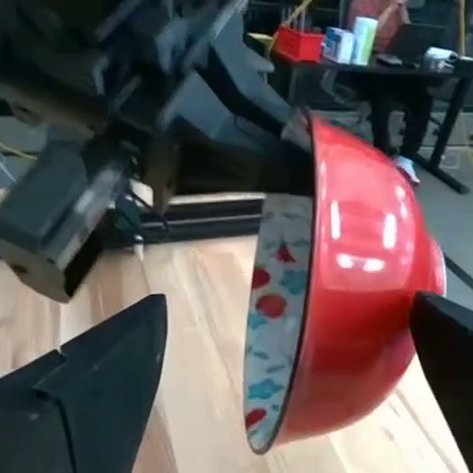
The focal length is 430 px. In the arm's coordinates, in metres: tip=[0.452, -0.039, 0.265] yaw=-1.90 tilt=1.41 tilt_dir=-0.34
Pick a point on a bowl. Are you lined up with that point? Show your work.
Bowl: pixel (354, 289)
Spot straight below the gripper: (293, 309)
Gap right in the image ≈ 0.014 m
Gap up in the image ≈ -0.001 m
Image right, in the arm's axes = (cos(yaw), sin(yaw)) = (cos(-1.90), sin(-1.90)) = (-0.323, -0.946)
Image up, in the arm's axes = (-sin(yaw), cos(yaw)) = (0.946, -0.323)
Move = gap right × image right + gap up × image up = 0.014 × (-0.323, -0.946) + (-0.001) × (0.946, -0.323) = (-0.005, -0.013) m
New position = tip + move = (0.452, -0.039) + (-0.005, -0.013) = (0.447, -0.052) m
Length of the move = √((-0.005)² + (-0.013)²) = 0.014 m
Lined up (within 0.02 m)? 0.014 < 0.02, so yes
